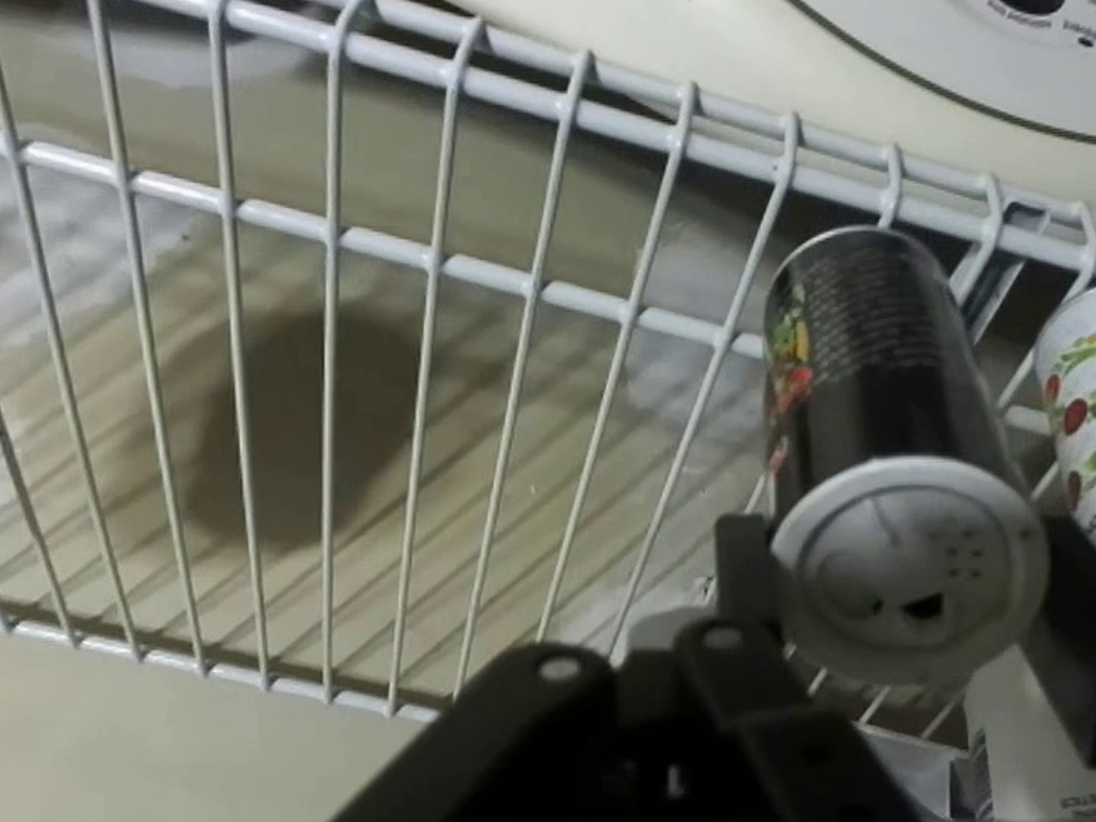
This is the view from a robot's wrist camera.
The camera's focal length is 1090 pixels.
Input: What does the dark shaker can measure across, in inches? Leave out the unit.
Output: 1.4
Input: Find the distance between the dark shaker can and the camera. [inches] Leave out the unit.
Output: 6.0
